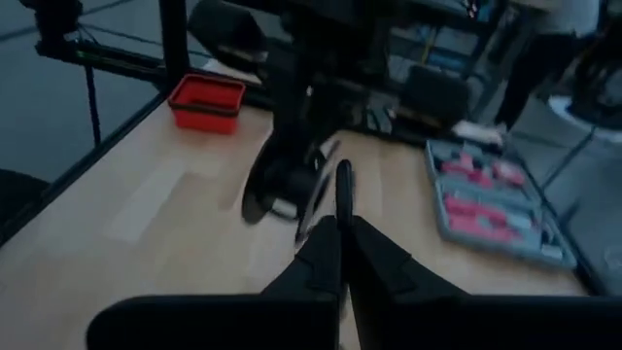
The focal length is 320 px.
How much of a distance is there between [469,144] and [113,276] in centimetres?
65.4

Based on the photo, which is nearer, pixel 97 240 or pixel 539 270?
pixel 97 240

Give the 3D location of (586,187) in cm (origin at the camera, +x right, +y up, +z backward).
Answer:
(193.4, -7.5, -221.6)

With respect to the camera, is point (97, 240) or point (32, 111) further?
point (32, 111)

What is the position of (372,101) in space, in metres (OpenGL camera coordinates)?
(0.038, 0.049, -0.206)

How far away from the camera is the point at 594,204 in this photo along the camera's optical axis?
2060mm

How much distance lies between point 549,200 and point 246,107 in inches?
23.03

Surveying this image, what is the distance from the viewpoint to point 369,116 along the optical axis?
0.641 m

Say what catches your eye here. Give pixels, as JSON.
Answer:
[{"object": "cord", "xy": [342, 199]}]

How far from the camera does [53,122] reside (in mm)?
1569

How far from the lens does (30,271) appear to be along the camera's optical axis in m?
0.306

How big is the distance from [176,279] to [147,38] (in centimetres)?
275.5

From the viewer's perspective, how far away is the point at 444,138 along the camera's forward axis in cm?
65.7

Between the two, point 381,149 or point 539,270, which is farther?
point 381,149

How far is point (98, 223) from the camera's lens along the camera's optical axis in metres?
0.363

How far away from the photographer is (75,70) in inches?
78.07

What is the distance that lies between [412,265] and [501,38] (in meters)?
3.110

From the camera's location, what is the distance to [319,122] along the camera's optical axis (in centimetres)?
20.4
